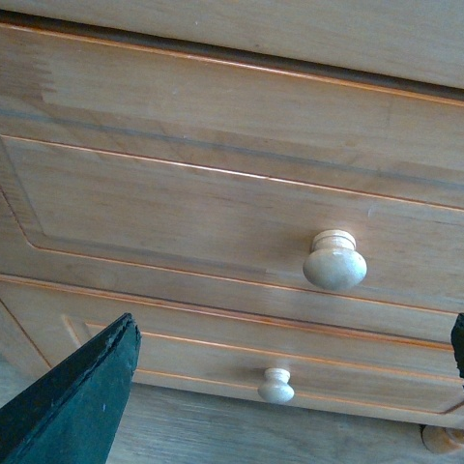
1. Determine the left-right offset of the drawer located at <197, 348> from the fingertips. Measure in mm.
left 47 mm
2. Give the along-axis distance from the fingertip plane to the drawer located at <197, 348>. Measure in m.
about 0.110 m
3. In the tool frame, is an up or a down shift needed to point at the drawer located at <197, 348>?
down
